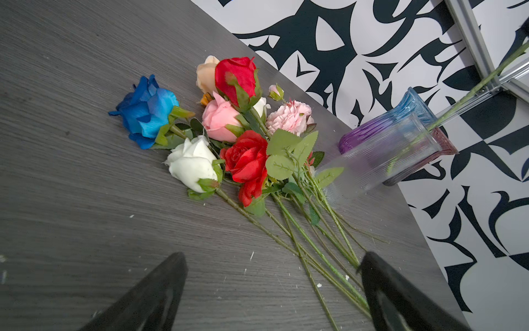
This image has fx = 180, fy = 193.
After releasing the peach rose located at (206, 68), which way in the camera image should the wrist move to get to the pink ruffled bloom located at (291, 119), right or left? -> Right
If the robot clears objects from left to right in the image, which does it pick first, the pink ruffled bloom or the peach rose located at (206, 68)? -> The peach rose
